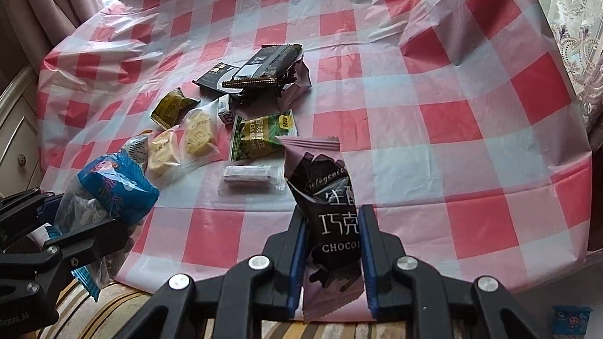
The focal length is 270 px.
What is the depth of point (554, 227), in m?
0.16
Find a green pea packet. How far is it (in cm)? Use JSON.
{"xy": [254, 139], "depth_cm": 24.9}
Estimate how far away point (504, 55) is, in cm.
23.9
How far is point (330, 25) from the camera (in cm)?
39.2
